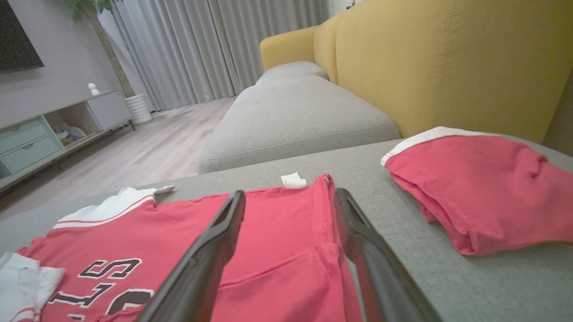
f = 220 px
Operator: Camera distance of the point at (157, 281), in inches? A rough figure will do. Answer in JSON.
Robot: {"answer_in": 8}
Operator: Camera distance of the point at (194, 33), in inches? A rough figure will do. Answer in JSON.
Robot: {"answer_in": 123}
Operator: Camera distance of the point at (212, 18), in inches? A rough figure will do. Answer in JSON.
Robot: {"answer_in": 119}
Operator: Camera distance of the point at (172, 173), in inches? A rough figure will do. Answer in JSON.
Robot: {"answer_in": 54}
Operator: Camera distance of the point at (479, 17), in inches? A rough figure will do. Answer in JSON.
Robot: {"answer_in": 15}
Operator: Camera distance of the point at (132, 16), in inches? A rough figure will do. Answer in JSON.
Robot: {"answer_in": 118}
